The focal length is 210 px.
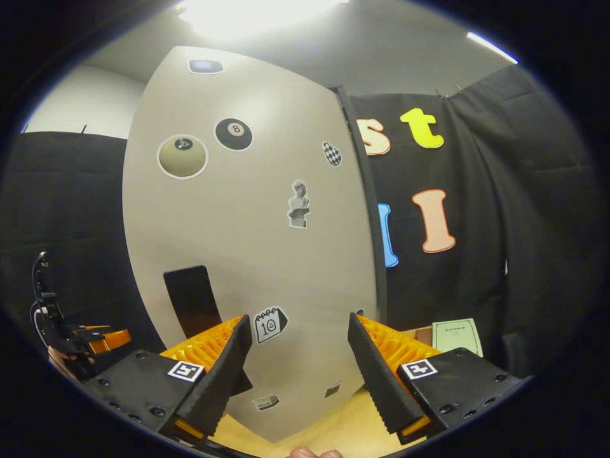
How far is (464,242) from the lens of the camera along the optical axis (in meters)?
0.726

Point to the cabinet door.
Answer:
(252,254)

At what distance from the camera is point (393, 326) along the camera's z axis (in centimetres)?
80.5

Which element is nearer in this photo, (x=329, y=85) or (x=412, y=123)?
(x=329, y=85)

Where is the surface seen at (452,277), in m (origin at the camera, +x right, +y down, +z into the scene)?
(0.686, 0.245, 0.739)

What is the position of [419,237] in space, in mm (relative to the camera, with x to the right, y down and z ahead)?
(503, 39, 790)

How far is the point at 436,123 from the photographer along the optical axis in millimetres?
771

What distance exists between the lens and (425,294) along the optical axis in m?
0.774

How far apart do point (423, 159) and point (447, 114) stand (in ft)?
1.414

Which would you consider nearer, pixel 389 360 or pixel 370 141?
pixel 389 360

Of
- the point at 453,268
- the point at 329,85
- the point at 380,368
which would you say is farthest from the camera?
the point at 453,268

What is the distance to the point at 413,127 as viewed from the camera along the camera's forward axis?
0.804 meters

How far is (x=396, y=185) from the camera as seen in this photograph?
0.816 metres

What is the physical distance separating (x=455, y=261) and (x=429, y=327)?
0.361 m

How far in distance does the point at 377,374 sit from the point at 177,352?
107 millimetres

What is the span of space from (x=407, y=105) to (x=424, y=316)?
1.237 meters

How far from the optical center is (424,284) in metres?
0.777

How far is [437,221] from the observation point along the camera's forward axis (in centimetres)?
77.1
